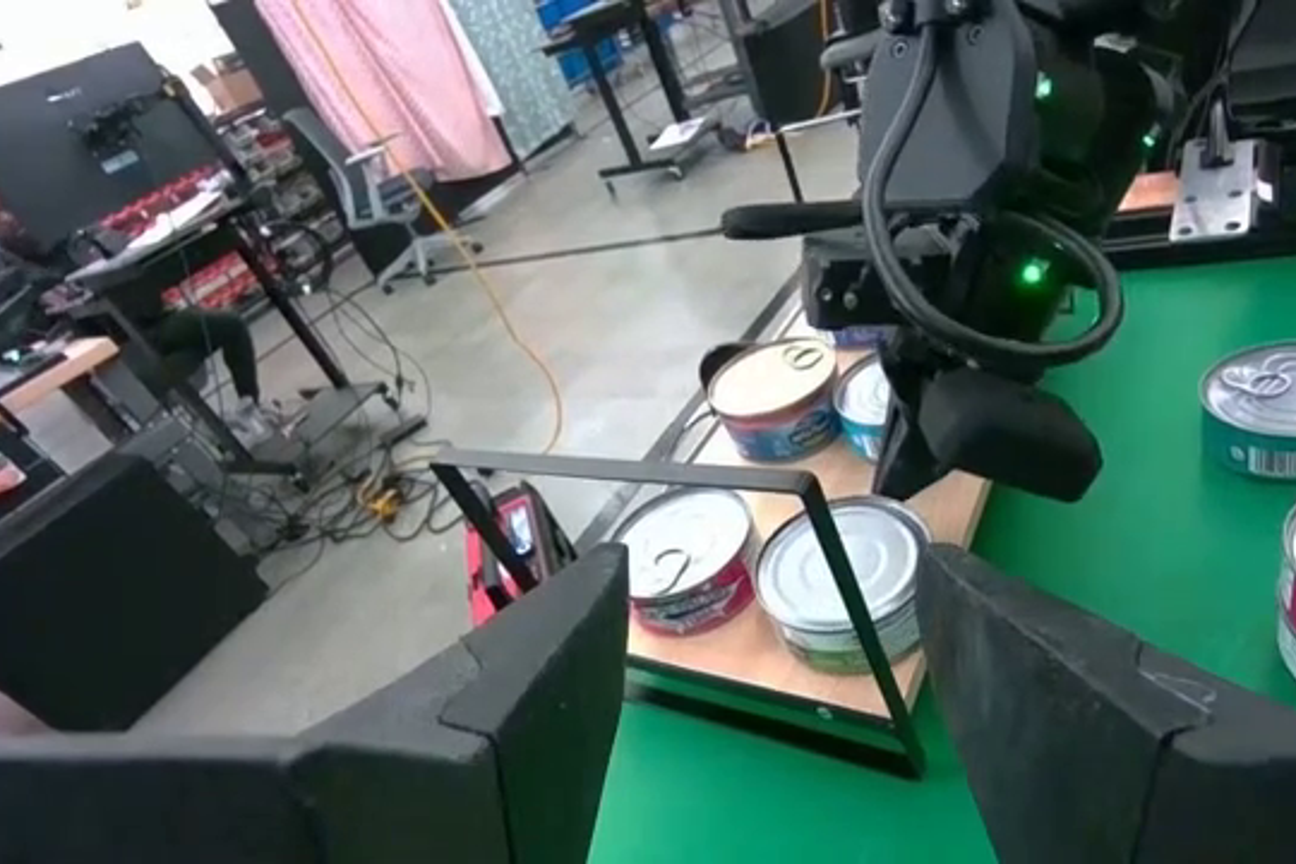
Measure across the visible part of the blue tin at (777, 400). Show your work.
True size ≈ 7.5 cm
Edge pixels: (714, 408), (831, 395)
Size in the image = √((831 − 714)² + (408 − 395)²) = 118 px
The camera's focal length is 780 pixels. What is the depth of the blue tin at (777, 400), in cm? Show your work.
Depth = focal length × true size / size in the image = 780 × 7.5 / 118 = 49.6 cm
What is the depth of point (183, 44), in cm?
425.5
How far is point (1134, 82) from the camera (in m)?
0.276
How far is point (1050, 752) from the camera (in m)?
0.072
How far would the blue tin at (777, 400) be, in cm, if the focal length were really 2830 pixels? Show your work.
Depth = focal length × true size / size in the image = 2830 × 7.5 / 118 = 179.9 cm
